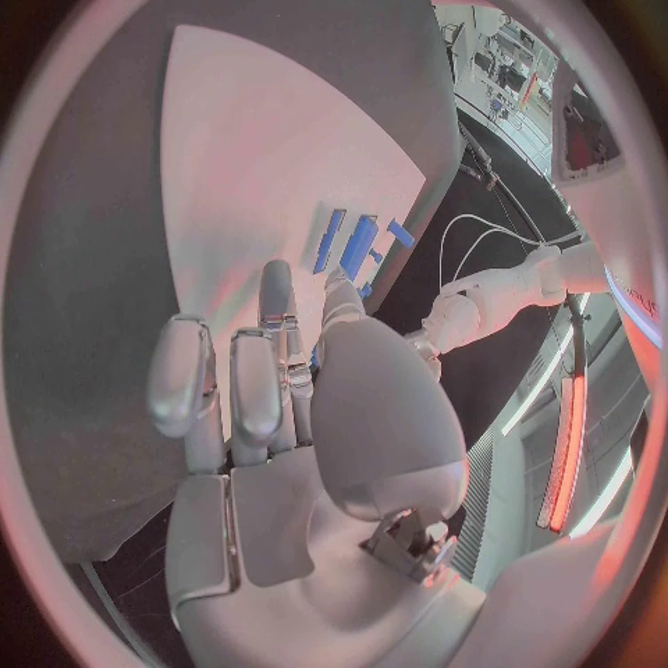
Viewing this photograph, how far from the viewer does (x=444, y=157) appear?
294 mm

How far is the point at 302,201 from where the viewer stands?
11.9 centimetres

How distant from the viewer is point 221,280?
0.11m

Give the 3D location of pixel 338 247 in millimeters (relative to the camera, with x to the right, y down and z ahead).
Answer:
(11, -68, 177)

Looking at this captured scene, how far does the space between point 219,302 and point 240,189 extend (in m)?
0.06

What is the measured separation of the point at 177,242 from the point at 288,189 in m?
0.07

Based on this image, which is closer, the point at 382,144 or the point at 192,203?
the point at 192,203

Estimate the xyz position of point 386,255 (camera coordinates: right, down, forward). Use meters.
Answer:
(0.123, -0.132, 0.374)

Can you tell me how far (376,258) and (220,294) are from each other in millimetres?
216

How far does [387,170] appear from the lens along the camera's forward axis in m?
0.17

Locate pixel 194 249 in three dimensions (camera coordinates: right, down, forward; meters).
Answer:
(-0.070, -0.035, 0.080)

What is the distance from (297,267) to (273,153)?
0.09m

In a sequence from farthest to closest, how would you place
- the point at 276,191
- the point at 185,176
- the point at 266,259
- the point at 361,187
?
the point at 361,187 → the point at 266,259 → the point at 276,191 → the point at 185,176

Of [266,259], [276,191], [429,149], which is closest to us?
[276,191]

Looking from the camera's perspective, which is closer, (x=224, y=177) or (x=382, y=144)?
(x=224, y=177)

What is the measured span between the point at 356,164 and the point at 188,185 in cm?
13.1

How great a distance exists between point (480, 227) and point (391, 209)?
619 mm

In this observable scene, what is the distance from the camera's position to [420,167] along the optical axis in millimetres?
236

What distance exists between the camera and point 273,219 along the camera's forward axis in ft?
0.36

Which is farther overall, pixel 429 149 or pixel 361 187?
pixel 429 149

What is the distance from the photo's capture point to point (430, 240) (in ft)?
2.30

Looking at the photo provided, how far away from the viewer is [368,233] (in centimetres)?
16.7

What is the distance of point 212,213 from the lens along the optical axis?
3.05 inches
